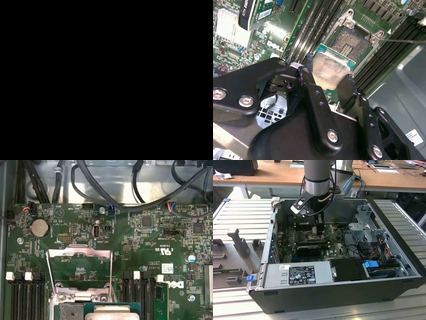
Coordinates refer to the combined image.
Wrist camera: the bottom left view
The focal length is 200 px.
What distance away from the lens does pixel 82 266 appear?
0.742 ft

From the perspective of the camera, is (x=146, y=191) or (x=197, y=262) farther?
(x=146, y=191)

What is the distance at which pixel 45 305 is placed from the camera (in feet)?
0.718

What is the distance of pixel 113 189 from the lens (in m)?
0.252

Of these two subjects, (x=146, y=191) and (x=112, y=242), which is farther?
(x=146, y=191)

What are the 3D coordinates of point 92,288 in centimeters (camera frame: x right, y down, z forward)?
(-1.6, 5.4, 22.1)

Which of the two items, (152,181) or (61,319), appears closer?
(61,319)

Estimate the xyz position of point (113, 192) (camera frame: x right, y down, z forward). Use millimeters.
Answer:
(9, -58, 251)

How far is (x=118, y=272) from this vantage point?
0.226m

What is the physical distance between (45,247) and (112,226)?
3.19 inches

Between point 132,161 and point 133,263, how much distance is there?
0.358 ft

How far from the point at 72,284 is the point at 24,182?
0.143 metres

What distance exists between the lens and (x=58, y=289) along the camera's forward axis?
220 mm

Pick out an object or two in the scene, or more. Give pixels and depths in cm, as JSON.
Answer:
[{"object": "cover", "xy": [76, 252], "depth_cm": 22.8}, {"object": "round battery", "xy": [39, 228], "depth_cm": 22.6}]

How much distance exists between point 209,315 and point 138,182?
0.174 metres

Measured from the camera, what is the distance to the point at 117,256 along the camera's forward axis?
22.8cm

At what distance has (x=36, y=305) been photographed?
21.9 centimetres

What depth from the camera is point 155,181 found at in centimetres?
25.4
